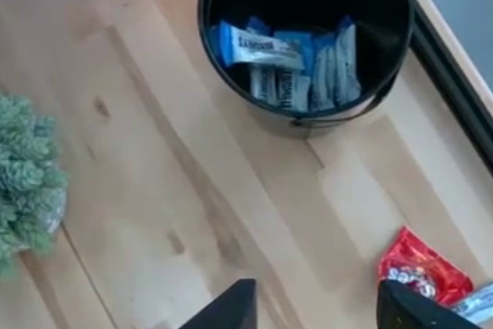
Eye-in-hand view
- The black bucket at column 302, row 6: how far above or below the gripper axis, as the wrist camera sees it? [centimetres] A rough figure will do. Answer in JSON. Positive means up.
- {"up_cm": 10}
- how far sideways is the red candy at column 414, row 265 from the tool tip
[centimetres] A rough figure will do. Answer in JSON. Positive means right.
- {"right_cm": 10}
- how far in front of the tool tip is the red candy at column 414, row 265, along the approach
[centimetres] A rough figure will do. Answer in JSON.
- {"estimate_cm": 25}
